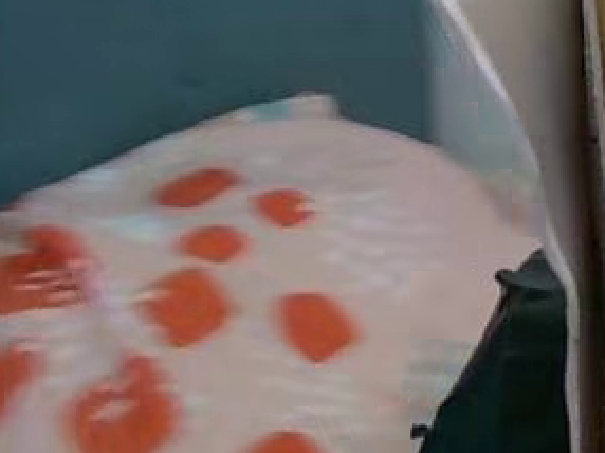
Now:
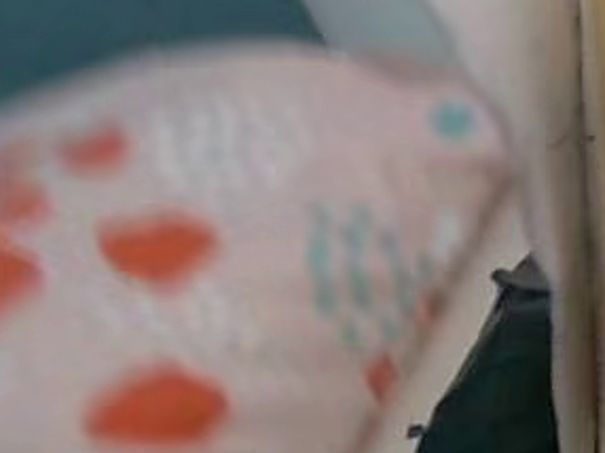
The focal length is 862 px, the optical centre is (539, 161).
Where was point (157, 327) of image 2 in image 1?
[302, 396]
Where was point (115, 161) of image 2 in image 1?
[296, 229]
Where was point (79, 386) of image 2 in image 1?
[244, 430]
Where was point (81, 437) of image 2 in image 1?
out of view
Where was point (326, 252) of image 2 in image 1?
[426, 368]
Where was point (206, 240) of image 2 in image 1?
[348, 328]
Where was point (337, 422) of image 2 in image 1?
out of view
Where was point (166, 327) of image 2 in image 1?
[308, 398]
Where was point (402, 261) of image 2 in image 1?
hidden
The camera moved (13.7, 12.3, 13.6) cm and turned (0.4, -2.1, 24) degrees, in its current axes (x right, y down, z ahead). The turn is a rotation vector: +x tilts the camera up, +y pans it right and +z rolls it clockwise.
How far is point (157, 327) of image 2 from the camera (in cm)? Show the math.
Match in image 1: (302, 396)
Lens distortion: small
Corrected for the turn = (302, 396) rotated by (-0.4, 2.1, -24) degrees = (451, 470)
Shift in x = 451 - 157 = 294 px
Pixels from centre = 451 - 539 = -88 px
Depth = (focal length * move right - pixels from centre * move ahead) / shift = (862 * 13.7 - (-88) * 13.6) / 294 = (11809.4 - (-1196.8)) / 294 = 13006.2 / 294 = 44.2 cm
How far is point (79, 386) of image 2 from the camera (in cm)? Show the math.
Match in image 1: (244, 430)
Lens distortion: small
Corrected for the turn = (244, 430) rotated by (-0.4, 2.1, -24) degrees = (412, 524)
Shift in x = 412 - 79 = 333 px
Pixels from centre = 412 - 539 = -127 px
Depth = (focal length * move right - pixels from centre * move ahead) / shift = (862 * 13.7 - (-127) * 13.6) / 333 = (11809.4 - (-1727.2)) / 333 = 13536.6 / 333 = 40.7 cm
